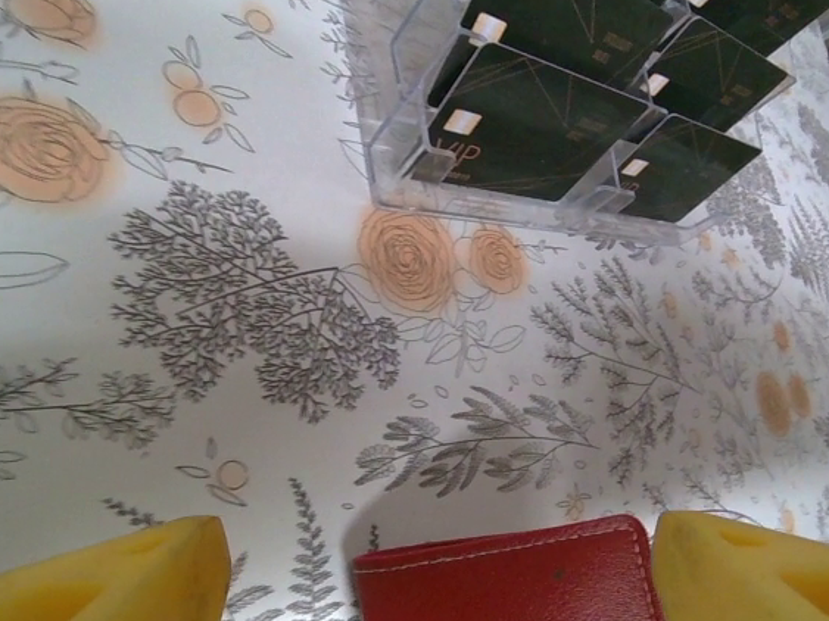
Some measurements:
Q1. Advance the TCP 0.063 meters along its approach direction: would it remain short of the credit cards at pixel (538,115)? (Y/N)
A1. Y.

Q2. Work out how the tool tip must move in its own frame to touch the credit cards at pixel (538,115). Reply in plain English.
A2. In the end effector's frame, the offset from the fingertips to the credit cards at pixel (538,115) is 3.4 centimeters right, 5.2 centimeters up and 13.9 centimeters forward.

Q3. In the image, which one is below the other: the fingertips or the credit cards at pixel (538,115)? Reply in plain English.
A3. In the image, the fingertips are below the credit cards at pixel (538,115).

